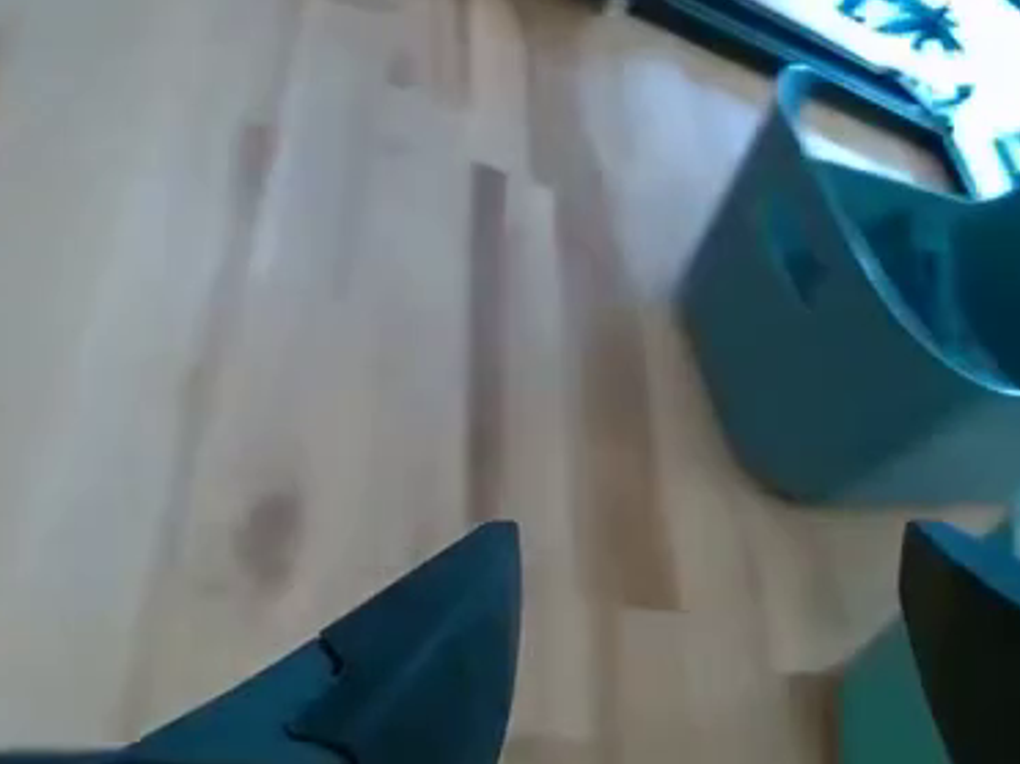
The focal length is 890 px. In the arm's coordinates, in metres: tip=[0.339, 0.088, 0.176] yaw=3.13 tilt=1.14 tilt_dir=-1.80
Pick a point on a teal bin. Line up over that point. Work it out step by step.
Teal bin: at (963, 386)
Spot straight below the gripper: below the picture
Offset right in the picture ≈ 0.153 m
Offset up in the picture ≈ 0.159 m
Picture right, in the arm's axes = (cos(yaw), sin(yaw)) = (cos(3.13), sin(3.13)) = (-1.000, 0.012)
Picture up, in the arm's axes = (-sin(yaw), cos(yaw)) = (-0.012, -1.000)
Move = offset right × picture right + offset up × picture up = 0.153 × (-1.000, 0.012) + 0.159 × (-0.012, -1.000) = (-0.155, -0.157) m
New position = tip + move = (0.339, 0.088) + (-0.155, -0.157) = (0.184, -0.069) m
Distance to move = √((-0.155)² + (-0.157)²) = 0.221 m
Lined up before moving (within 0.02 m)? 0.221 ≥ 0.02, so no
